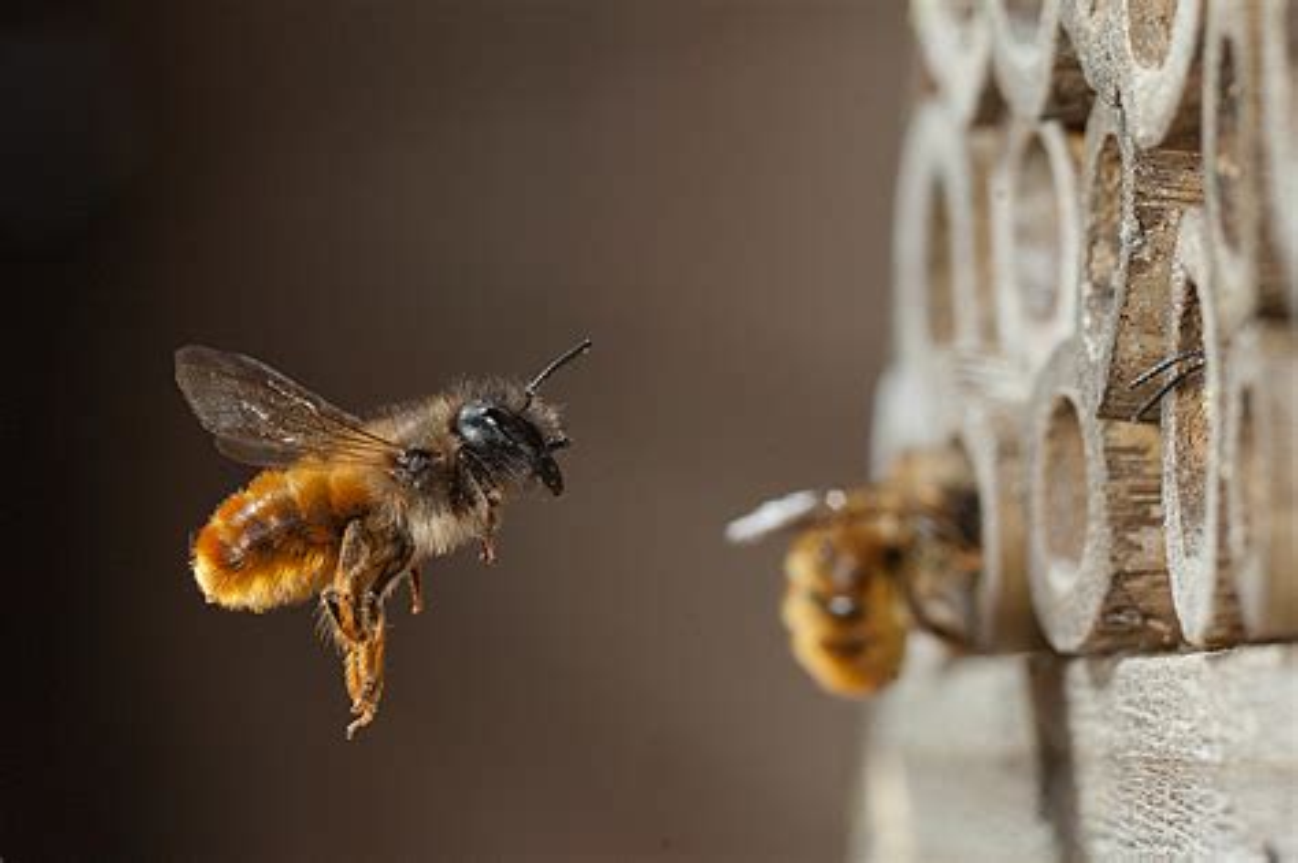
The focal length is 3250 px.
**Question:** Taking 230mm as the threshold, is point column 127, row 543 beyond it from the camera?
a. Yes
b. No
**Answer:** b

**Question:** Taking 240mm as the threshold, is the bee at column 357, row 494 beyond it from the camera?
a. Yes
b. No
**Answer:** b

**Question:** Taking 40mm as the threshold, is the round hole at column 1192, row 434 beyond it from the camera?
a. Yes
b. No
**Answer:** a

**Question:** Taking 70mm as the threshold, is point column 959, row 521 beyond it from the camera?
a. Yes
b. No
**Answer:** a

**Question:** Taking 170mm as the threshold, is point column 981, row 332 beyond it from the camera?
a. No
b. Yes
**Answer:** a

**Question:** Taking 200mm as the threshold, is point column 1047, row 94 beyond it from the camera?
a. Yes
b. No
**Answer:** b

